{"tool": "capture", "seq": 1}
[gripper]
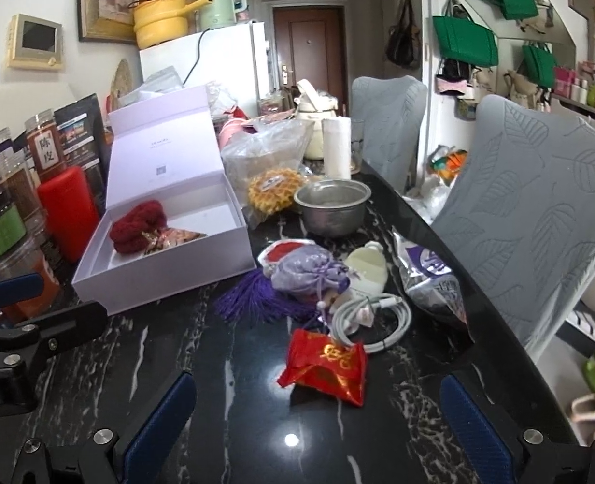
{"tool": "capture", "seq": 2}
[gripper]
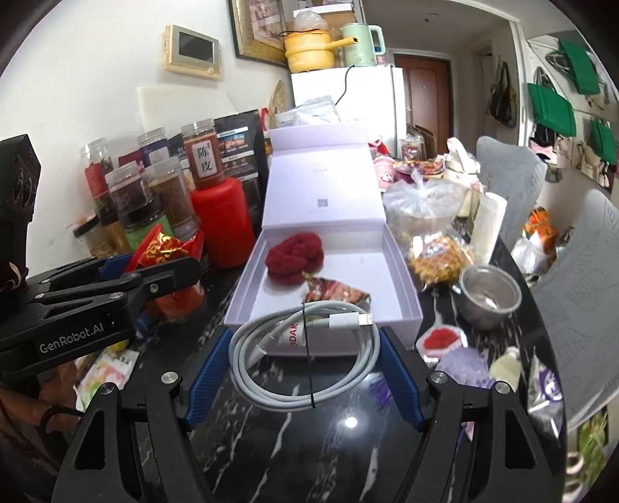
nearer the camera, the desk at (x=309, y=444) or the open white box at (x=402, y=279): desk
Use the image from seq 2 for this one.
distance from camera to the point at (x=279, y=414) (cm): 21.4
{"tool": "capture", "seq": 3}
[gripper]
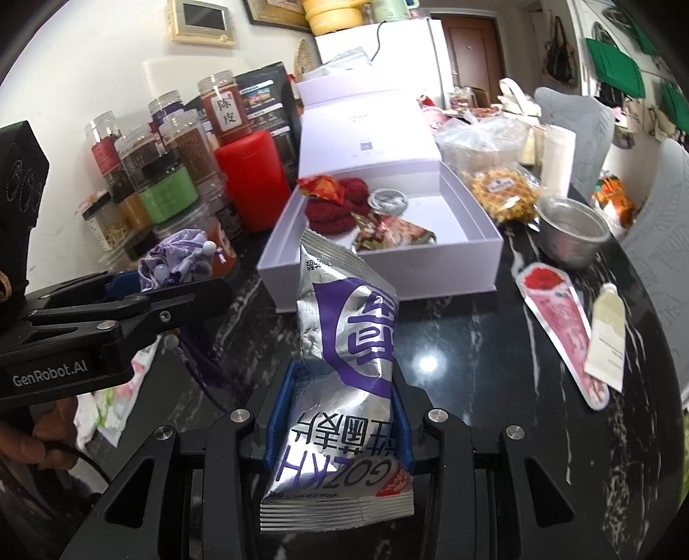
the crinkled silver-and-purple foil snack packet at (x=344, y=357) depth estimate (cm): 9.5
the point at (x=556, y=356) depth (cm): 16.0
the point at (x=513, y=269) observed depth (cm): 23.7
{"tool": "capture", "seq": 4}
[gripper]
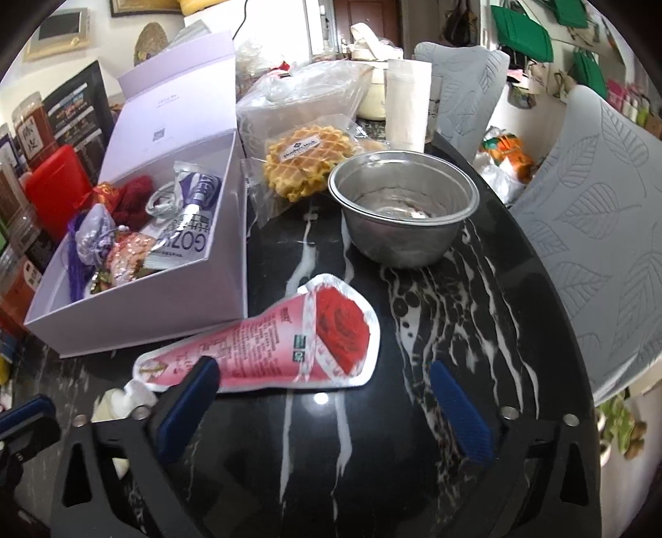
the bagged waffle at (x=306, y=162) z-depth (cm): 19.7
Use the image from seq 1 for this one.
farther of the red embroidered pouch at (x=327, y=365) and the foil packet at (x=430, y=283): foil packet
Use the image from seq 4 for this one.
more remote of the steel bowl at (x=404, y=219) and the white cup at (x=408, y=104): white cup
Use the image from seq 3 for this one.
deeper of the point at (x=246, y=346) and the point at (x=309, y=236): point at (x=246, y=346)
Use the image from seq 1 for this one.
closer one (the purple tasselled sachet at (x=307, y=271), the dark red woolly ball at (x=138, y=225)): purple tasselled sachet
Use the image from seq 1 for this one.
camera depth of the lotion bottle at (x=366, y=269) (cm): 29.9
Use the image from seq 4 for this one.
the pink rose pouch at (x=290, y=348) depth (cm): 13.4
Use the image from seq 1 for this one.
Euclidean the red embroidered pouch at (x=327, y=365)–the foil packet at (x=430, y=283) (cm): 11.8
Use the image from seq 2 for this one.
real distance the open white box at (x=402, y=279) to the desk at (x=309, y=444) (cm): 23.4
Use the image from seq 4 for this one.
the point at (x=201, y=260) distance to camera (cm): 11.2
